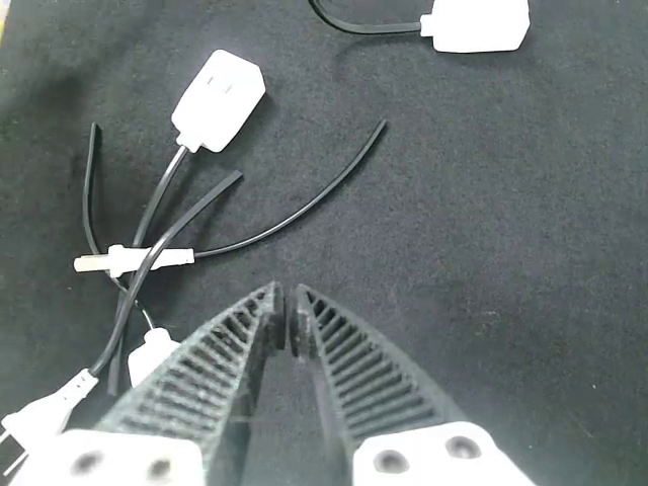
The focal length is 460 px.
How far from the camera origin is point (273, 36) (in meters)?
0.274

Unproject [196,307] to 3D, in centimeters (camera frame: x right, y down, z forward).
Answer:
(-5.9, 3.4, 22.5)

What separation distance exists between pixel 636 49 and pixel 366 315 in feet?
0.718

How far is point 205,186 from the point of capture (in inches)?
9.65

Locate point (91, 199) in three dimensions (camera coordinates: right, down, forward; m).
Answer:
(-0.120, -0.020, 0.245)

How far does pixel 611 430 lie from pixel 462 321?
0.251 feet

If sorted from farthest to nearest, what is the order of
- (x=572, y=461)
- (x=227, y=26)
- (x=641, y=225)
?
1. (x=227, y=26)
2. (x=641, y=225)
3. (x=572, y=461)

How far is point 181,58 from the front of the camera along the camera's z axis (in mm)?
271

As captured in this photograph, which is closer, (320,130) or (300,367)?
(300,367)

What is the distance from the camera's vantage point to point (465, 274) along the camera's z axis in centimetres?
22.5

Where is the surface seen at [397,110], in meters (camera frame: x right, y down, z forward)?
(0.044, -0.070, 0.255)

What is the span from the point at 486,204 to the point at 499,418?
0.102 meters

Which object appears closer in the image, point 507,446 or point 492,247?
point 507,446

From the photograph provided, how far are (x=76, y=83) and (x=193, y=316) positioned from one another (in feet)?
0.515

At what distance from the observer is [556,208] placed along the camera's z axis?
0.234 m

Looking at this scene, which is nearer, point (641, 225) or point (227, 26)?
point (641, 225)

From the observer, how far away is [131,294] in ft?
0.696

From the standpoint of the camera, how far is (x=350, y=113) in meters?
0.256

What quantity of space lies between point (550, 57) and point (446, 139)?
0.081m

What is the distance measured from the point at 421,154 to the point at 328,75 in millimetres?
71

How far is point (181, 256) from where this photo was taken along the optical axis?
0.224 metres

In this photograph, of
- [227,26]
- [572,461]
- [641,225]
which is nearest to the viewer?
[572,461]

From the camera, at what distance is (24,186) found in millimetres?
249
